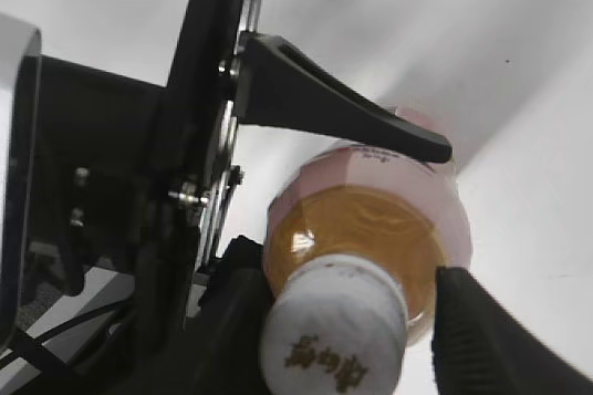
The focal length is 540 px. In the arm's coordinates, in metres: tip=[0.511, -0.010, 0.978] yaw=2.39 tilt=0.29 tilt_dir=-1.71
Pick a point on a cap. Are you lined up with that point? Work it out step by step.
Cap: at (331, 342)
Spot straight below the gripper: (351, 311)
Gap right in the picture ≈ 0.000 m
Gap up in the picture ≈ 0.004 m
Picture right, in the arm's axes = (cos(yaw), sin(yaw)) = (cos(2.39), sin(2.39)) = (-0.731, 0.683)
Picture up, in the arm's axes = (-sin(yaw), cos(yaw)) = (-0.683, -0.731)
Move = gap right × picture right + gap up × picture up = 0.000 × (-0.731, 0.683) + 0.004 × (-0.683, -0.731) = (-0.003, -0.003) m
New position = tip + move = (0.511, -0.010) + (-0.003, -0.003) = (0.508, -0.013) m
Length of the move = √((-0.003)² + (-0.003)²) = 0.004 m
Lined up (within 0.02 m)? 0.004 < 0.02, so yes
